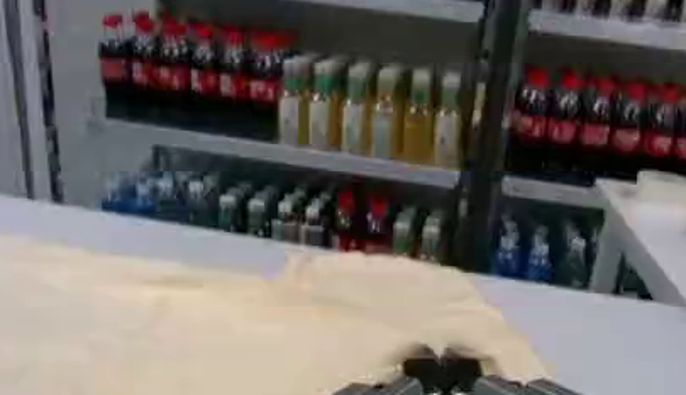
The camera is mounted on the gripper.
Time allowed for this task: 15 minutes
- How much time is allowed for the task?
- 15 minutes
- Could you estimate how far the cloth at pixel [99, 368] is from the camera, in meters? Format: JSON
- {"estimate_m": 0.36}
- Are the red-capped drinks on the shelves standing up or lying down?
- Standing upright
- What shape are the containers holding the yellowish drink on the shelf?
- They are tall and boxy, with a narrower top.
- Now find how far the spot at pixel [329, 9] is from the spot at pixel [368, 168]. I need it in meters. Format: JSON
- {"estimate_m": 0.53}
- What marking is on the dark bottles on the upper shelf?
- They have red labels with pale lettering around the middle.
- Nearer to camera: the spot at pixel [134, 77], or the spot at pixel [661, 305]? Format: JSON
- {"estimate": "spot at pixel [661, 305]"}
